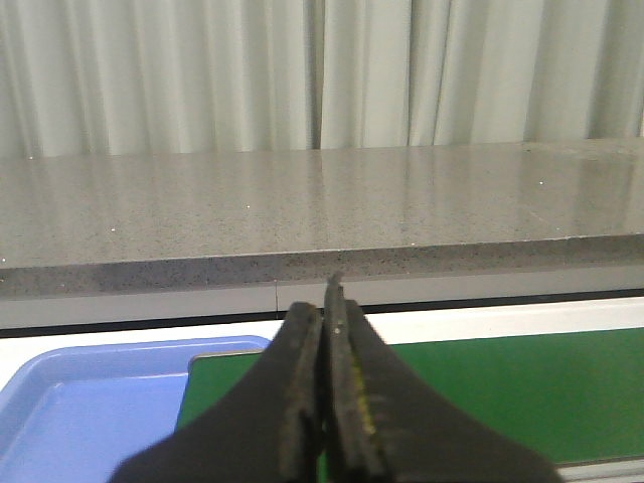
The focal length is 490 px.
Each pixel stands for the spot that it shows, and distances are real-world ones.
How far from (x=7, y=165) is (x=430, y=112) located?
99.0 cm

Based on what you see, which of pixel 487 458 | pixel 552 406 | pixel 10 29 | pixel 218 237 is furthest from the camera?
pixel 10 29

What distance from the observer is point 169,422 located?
1.536 ft

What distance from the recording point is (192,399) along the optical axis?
0.406 metres

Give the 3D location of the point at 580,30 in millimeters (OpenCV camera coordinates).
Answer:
(619, -454, 1198)

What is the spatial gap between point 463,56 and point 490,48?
8.2cm

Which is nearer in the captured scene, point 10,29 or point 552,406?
point 552,406

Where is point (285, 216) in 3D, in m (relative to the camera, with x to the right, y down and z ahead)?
(-0.057, -0.004, 0.751)

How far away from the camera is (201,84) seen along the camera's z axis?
3.852 feet

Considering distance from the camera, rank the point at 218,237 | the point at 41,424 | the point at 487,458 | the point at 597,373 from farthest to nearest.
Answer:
the point at 218,237 > the point at 41,424 > the point at 597,373 > the point at 487,458

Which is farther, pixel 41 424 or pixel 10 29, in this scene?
pixel 10 29

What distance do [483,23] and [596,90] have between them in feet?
1.105

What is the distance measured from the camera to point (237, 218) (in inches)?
29.34

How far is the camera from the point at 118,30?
110.7cm

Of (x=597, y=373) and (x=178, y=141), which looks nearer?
(x=597, y=373)

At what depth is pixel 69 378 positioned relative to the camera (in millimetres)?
523

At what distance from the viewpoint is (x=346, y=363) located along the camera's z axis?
0.272 ft

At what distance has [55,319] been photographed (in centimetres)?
62.0

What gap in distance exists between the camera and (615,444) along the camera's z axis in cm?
34.5

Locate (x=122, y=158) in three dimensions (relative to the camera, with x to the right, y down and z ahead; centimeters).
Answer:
(-47.2, -14.3, 116.6)

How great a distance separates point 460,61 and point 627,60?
43.0 centimetres

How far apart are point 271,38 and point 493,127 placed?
0.601 meters

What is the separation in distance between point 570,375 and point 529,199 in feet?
1.375
